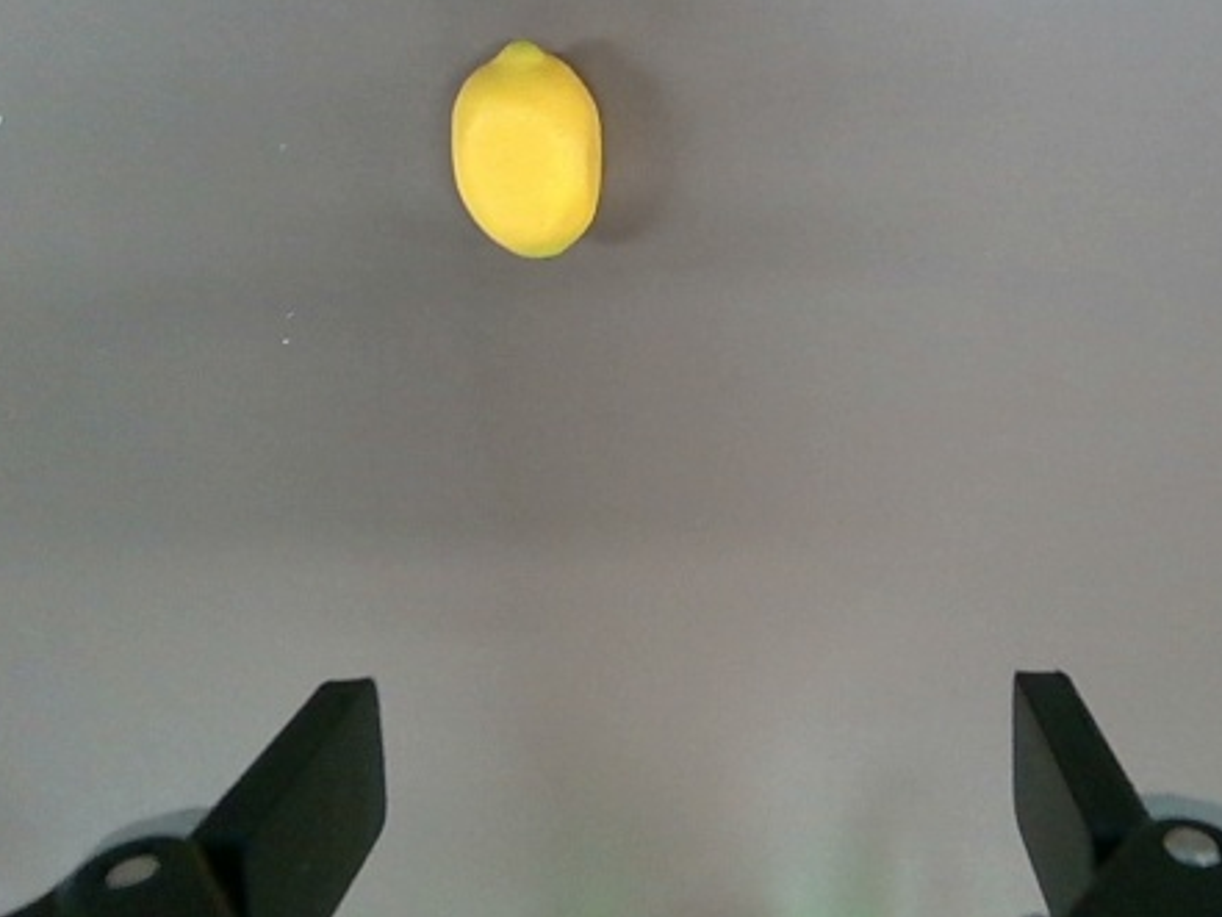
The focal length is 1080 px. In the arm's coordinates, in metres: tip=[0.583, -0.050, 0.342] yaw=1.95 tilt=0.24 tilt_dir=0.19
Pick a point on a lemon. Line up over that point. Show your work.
Lemon: at (525, 112)
Spot straight below the gripper: (771, 172)
Offset right in the image: about -0.100 m
Offset up in the image: about 0.036 m
Image right, in the arm's axes = (cos(yaw), sin(yaw)) = (cos(1.95), sin(1.95)) = (-0.370, 0.929)
Image up, in the arm's axes = (-sin(yaw), cos(yaw)) = (-0.929, -0.370)
Move = offset right * image right + offset up * image up = -0.100 * (-0.370, 0.929) + 0.036 * (-0.929, -0.370) = (0.004, -0.106) m
Goal = tip + move = (0.583, -0.050) + (0.004, -0.106) = (0.587, -0.156) m
Length of the move = sqrt(0.004^2 + (-0.106)^2) = 0.106 m
Lined up before the move (within 0.02 m)? 0.106 >= 0.02, so no
